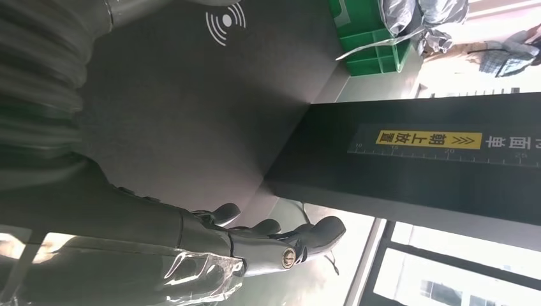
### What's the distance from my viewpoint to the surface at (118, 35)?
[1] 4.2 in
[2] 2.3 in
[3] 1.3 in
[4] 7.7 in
4

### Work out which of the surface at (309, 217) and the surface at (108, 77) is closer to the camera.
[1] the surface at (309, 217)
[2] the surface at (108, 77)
2

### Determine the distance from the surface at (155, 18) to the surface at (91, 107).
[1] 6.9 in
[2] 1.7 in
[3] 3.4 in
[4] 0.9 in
3

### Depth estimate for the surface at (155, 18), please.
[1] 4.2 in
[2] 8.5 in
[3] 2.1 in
2

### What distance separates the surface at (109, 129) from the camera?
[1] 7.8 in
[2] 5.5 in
1

